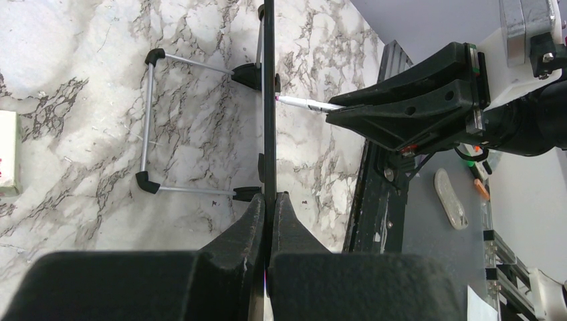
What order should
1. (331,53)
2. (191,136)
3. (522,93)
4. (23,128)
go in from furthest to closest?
(331,53) > (191,136) > (23,128) > (522,93)

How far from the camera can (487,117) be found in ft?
0.782

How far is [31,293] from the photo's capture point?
0.031m

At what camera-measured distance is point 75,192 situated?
0.241 m

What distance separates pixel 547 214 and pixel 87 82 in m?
1.224

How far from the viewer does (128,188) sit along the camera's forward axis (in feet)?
0.879

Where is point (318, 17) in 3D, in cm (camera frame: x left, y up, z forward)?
(-6.2, 28.2, 55.5)

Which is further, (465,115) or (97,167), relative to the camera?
(97,167)

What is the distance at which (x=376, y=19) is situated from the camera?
0.714 meters

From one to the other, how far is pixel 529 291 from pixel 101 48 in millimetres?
1107

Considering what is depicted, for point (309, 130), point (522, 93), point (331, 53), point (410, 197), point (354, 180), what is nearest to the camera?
point (522, 93)

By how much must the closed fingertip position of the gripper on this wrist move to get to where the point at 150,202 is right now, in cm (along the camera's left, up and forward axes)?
(12.3, -1.9, 12.8)

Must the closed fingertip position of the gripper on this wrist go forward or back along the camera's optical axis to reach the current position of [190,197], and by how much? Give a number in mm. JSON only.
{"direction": "forward", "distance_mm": 155}

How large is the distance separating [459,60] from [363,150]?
12.47 inches

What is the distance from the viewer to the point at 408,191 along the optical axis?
595 millimetres

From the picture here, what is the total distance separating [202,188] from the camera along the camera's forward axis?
31.3cm

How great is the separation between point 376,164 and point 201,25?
369mm

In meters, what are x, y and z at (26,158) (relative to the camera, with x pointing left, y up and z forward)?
(0.206, 0.004, 0.227)

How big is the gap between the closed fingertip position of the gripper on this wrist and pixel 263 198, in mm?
17

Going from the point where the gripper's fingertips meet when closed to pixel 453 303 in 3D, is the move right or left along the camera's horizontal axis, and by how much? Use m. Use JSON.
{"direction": "right", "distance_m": 0.026}

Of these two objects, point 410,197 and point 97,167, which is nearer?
point 97,167

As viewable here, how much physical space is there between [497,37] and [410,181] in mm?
425

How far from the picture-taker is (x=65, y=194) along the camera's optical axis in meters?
0.236

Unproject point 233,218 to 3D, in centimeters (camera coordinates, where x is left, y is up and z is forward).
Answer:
(6.0, -6.2, 33.1)

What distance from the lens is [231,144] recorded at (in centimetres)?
35.5

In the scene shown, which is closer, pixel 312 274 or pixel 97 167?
pixel 312 274

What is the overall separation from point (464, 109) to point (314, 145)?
251mm
